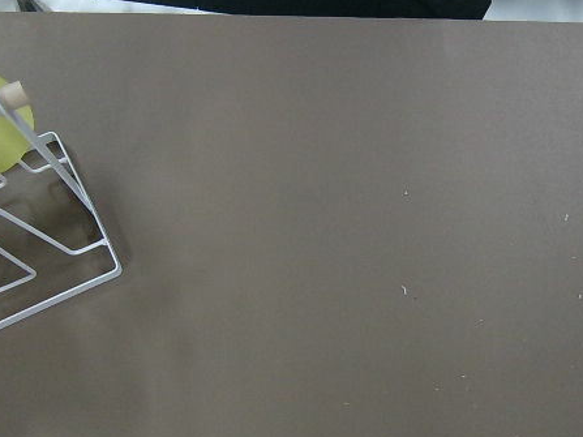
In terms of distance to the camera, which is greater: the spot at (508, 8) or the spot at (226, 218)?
the spot at (508, 8)
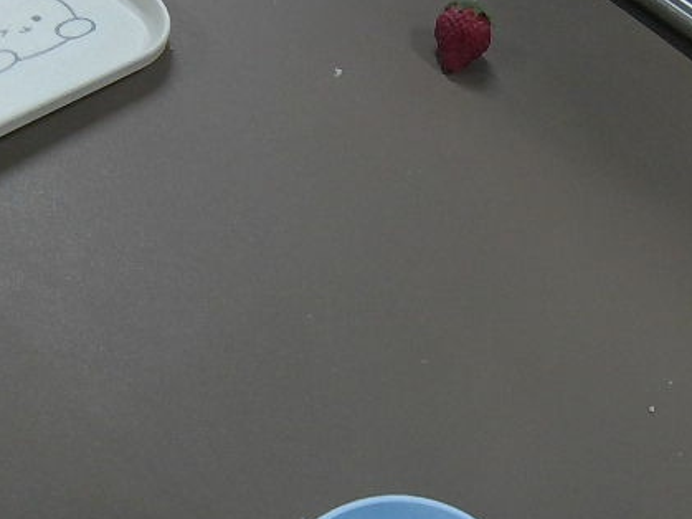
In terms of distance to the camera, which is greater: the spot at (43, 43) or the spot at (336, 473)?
the spot at (43, 43)
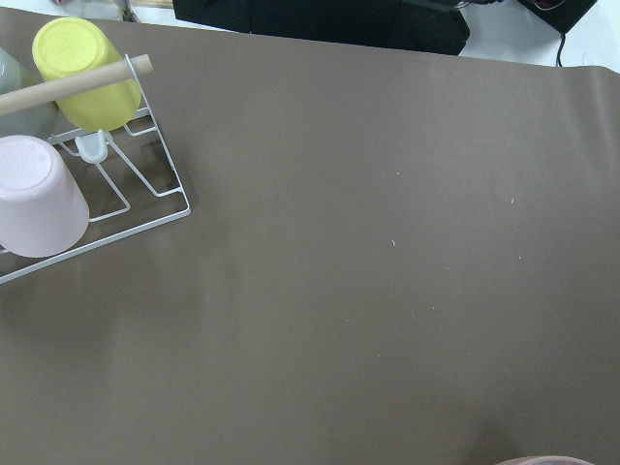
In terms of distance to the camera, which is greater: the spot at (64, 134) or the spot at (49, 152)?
the spot at (64, 134)
